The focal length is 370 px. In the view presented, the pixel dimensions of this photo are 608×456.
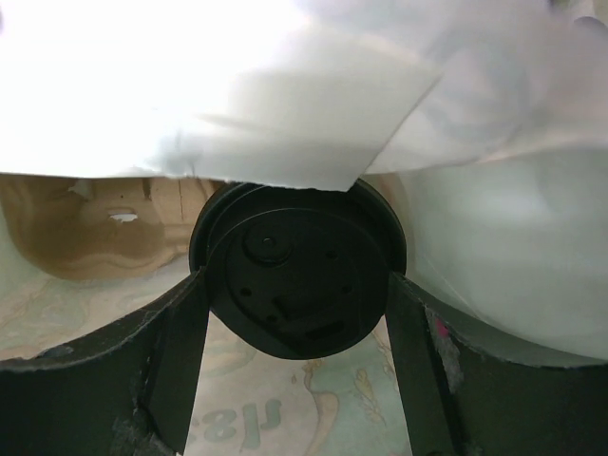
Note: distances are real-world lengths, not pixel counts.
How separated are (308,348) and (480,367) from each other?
9.5 centimetres

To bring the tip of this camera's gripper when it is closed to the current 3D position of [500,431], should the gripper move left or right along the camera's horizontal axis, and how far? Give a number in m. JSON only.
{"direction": "right", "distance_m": 0.037}

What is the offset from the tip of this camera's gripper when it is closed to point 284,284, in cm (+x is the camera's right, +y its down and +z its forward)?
(-0.5, 0.1, -0.5)

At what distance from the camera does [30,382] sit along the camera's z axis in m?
0.05

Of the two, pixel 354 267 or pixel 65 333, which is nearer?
pixel 354 267

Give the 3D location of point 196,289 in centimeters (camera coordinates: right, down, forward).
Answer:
(-3.6, 2.1, 12.7)

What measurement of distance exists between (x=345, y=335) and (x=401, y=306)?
0.04 metres

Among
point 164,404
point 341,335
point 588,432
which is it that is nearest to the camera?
point 588,432

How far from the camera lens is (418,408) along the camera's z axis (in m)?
0.11

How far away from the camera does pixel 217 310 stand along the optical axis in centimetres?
14.9

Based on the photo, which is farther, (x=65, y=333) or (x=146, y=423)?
(x=65, y=333)

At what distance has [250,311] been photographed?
0.494 ft

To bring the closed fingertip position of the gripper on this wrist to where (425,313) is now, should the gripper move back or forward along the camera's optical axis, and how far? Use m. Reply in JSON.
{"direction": "back", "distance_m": 0.048}

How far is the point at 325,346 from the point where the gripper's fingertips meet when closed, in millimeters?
32

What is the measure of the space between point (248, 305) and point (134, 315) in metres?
0.06

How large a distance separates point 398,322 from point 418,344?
0.02 meters

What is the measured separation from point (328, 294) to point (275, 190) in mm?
46

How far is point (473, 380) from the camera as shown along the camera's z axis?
0.07m

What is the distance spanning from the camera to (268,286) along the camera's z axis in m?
0.14

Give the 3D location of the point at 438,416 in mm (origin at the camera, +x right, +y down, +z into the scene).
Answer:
(34, 47, 91)

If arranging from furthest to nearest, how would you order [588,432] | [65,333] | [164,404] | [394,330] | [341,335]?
[65,333] > [341,335] > [394,330] > [164,404] > [588,432]

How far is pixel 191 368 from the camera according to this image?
0.12m

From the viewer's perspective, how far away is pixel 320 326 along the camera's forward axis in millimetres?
153

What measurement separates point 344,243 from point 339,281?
1.7cm

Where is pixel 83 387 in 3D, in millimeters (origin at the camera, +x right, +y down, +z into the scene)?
(-37, 26, 61)

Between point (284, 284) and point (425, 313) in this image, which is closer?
point (425, 313)

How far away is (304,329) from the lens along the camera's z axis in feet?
0.50
